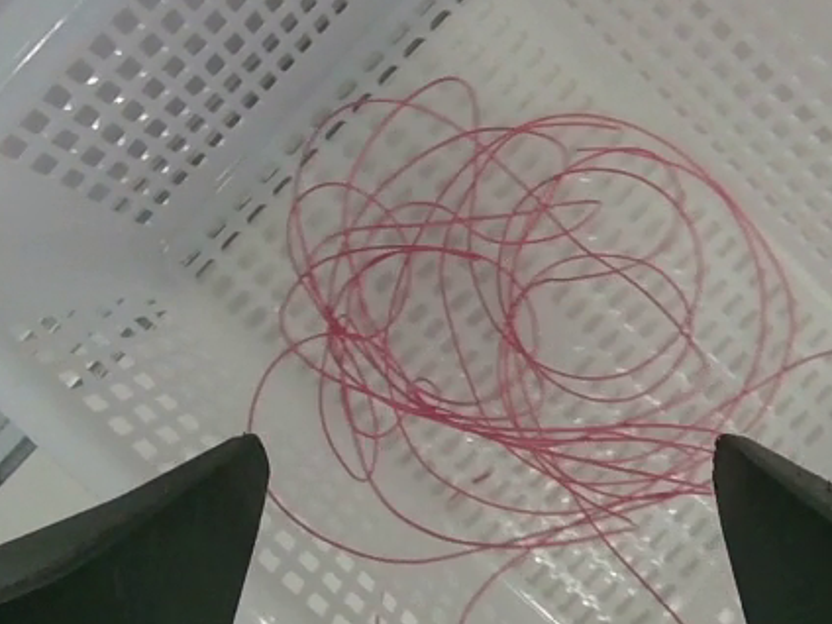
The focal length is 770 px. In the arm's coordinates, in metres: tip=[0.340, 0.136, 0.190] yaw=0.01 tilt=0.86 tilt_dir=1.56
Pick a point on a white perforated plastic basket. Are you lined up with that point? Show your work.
White perforated plastic basket: at (79, 240)
Spot straight below the gripper: (481, 393)
Offset right in the image ≈ -0.146 m
Offset up in the image ≈ 0.058 m
Image right, in the arm's axes = (cos(yaw), sin(yaw)) = (cos(0.01), sin(0.01)) = (1.000, 0.010)
Image up, in the arm's axes = (-sin(yaw), cos(yaw)) = (-0.010, 1.000)
Move = offset right · image right + offset up · image up = -0.146 · (1.000, 0.010) + 0.058 · (-0.010, 1.000) = (-0.147, 0.057) m
New position = tip + move = (0.340, 0.136) + (-0.147, 0.057) = (0.193, 0.193) m
Distance to move = √((-0.147)² + 0.057²) = 0.158 m
Lined up (within 0.02 m)? 0.158 ≥ 0.02, so no
